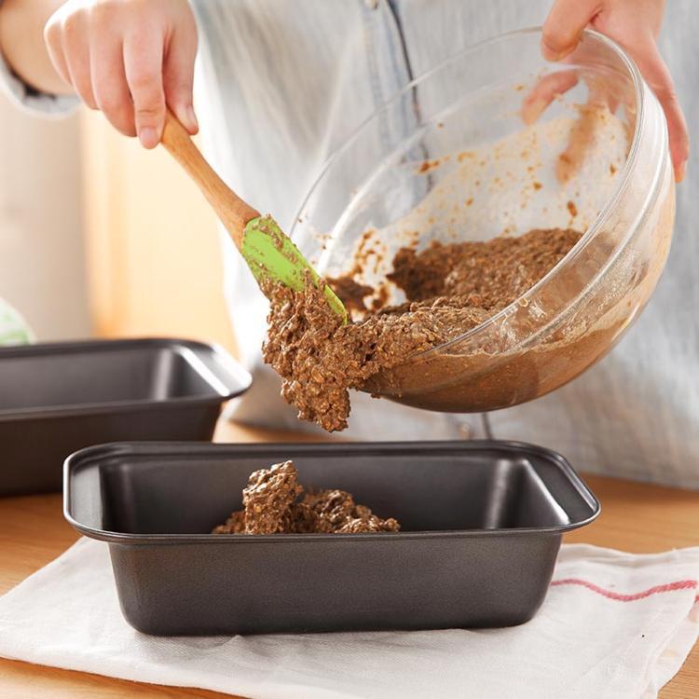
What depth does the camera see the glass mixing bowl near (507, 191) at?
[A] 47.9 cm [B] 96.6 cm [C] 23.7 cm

[B]

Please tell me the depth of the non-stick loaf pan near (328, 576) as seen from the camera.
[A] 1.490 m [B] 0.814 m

[B]

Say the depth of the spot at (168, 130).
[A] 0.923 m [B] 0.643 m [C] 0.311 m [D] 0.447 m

[A]

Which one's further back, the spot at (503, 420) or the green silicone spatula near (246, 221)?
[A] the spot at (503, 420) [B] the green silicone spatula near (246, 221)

[A]

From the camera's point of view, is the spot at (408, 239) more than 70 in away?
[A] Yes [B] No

[B]

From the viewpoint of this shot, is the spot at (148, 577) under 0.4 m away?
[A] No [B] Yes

[A]

